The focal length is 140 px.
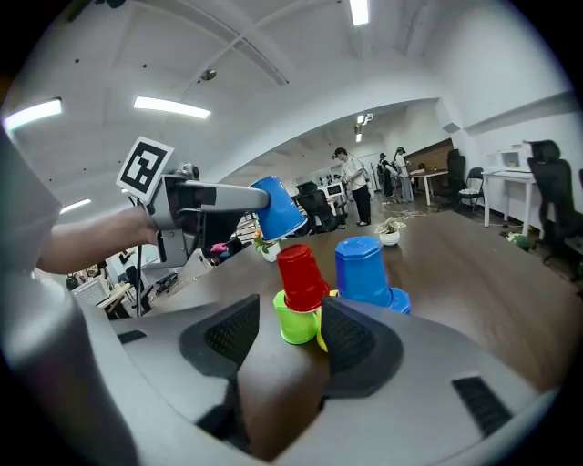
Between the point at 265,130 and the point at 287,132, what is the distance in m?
0.536

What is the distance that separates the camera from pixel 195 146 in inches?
123.70

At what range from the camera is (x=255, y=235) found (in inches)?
21.45

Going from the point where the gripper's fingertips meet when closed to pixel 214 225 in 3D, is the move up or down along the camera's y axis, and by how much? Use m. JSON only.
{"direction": "up", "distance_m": 0.060}

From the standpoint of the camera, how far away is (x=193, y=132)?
259.6 centimetres

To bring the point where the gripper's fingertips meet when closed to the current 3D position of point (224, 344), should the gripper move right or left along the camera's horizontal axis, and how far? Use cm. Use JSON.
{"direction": "left", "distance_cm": 2.8}

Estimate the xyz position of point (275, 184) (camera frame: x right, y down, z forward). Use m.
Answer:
(-0.020, -0.057, 0.165)

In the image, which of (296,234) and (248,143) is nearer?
(296,234)

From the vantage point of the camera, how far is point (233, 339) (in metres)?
0.062

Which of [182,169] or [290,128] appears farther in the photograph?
[290,128]

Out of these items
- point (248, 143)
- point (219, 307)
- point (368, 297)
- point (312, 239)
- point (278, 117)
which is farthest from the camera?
point (248, 143)

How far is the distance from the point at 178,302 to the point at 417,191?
5561 millimetres

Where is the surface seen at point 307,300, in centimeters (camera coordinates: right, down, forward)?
(2.0, 9.3, 17.0)

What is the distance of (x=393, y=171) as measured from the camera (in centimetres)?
336.2

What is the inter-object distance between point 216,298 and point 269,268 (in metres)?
0.219

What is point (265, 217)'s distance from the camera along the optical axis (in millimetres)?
167

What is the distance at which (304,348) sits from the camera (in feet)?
0.593

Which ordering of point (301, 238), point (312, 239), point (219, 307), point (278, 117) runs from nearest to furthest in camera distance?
point (219, 307) < point (312, 239) < point (301, 238) < point (278, 117)

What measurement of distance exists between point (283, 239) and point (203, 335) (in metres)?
0.788

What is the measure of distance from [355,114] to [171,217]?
3.033 metres

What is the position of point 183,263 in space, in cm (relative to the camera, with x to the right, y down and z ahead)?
(-13.5, 4.1, 14.3)

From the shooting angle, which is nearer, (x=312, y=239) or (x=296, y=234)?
(x=312, y=239)

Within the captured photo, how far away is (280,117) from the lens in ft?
7.801

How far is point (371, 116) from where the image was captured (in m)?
3.055

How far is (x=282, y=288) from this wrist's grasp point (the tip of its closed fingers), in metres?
0.278

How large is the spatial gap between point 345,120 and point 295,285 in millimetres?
3116

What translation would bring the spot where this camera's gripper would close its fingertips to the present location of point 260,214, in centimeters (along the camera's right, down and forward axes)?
(-3.2, -7.3, 6.2)
